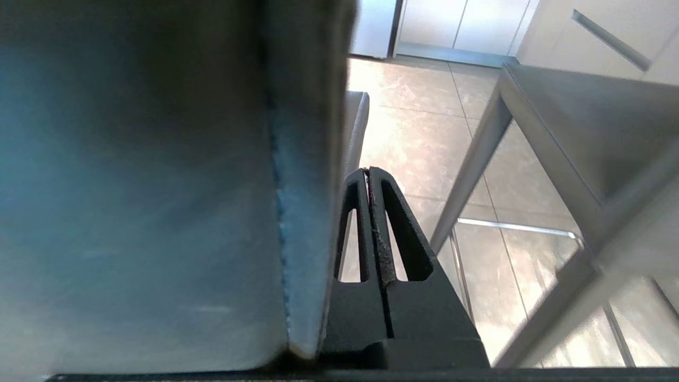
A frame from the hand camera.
Depth comparison of the spot at (623, 100) and the spot at (475, 160): the farther is the spot at (475, 160).
The distance from the camera to the spot at (516, 154) is 144.6 cm.
Measured from the camera, the spot at (444, 167) is 134.0 cm away.
Of the spot at (575, 119) and the spot at (478, 245), the shallower in depth is the spot at (575, 119).
